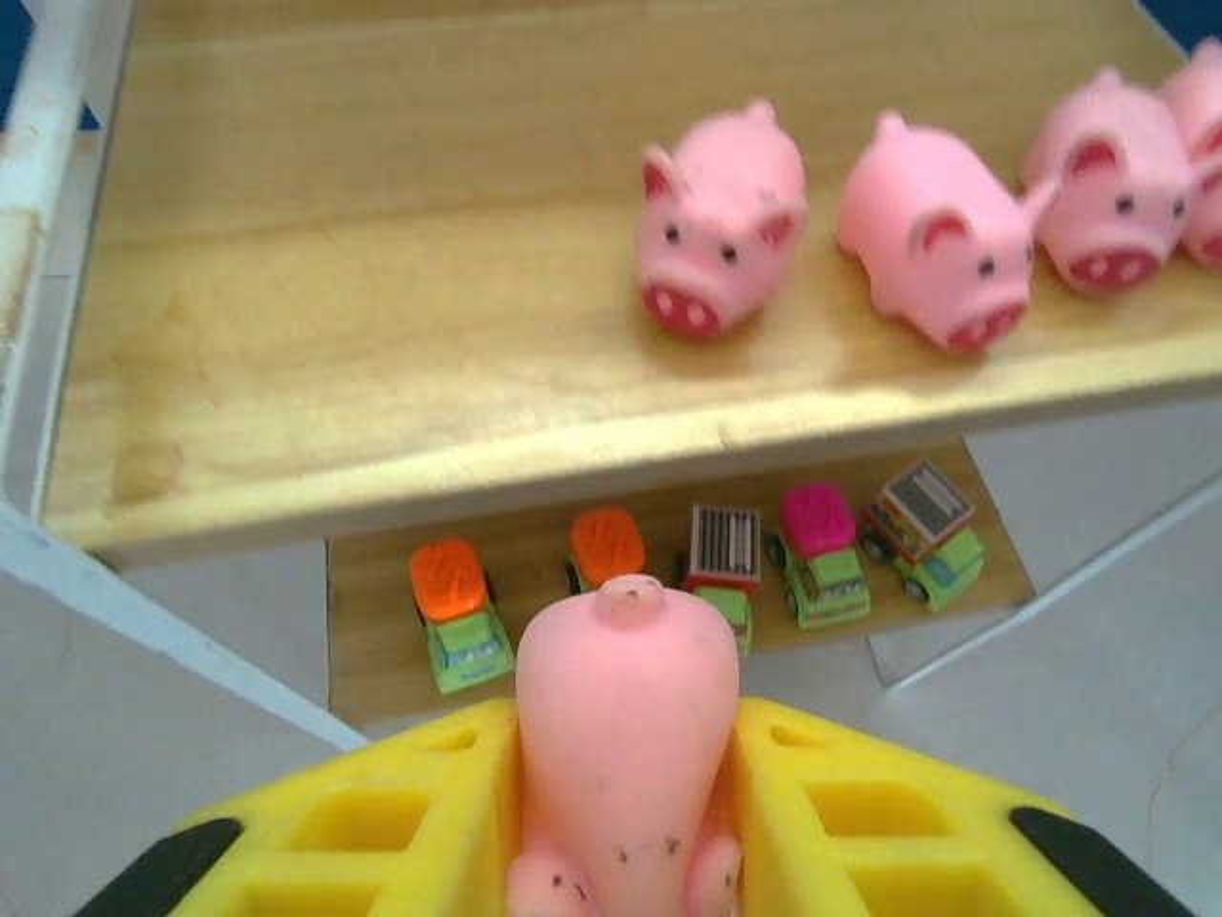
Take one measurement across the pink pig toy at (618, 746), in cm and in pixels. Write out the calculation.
Actual size ≈ 2.3 cm
Edges: (522, 746), (726, 746)
Size in pixels = 726 − 522 = 204 px
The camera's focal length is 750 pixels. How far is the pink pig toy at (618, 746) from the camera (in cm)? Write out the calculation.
Distance from the camera = focal length × actual size / size in pixels = 750 × 2.3 / 204 = 8.5 cm
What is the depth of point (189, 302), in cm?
15.4
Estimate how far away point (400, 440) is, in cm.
14.0
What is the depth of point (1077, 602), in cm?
48.5
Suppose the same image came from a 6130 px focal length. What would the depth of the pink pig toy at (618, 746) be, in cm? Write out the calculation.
Distance from the camera = focal length × actual size / size in pixels = 6130 × 2.3 / 204 = 69.1 cm
